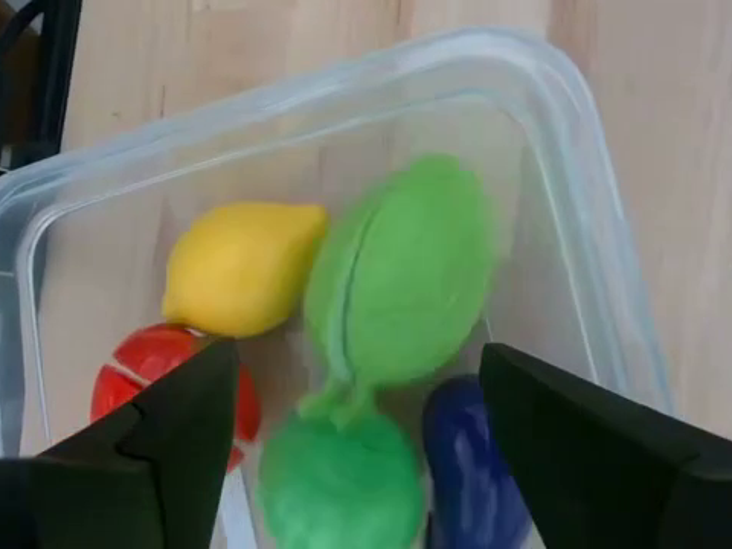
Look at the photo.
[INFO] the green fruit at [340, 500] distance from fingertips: 42 mm
